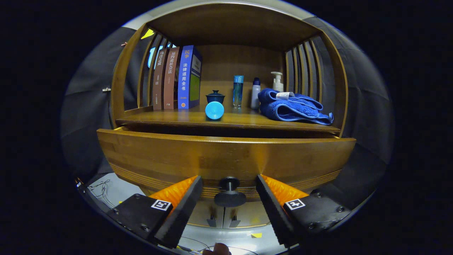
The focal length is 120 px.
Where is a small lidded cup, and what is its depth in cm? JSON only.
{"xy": [215, 96], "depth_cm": 38.3}
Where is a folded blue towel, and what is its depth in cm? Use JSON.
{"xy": [293, 106], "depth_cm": 21.4}
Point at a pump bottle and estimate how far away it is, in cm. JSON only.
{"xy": [277, 81], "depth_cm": 38.3}
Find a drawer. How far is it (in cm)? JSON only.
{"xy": [226, 157], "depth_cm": 12.5}
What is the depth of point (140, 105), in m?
0.26
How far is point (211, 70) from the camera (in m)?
0.44
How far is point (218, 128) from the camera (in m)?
0.18
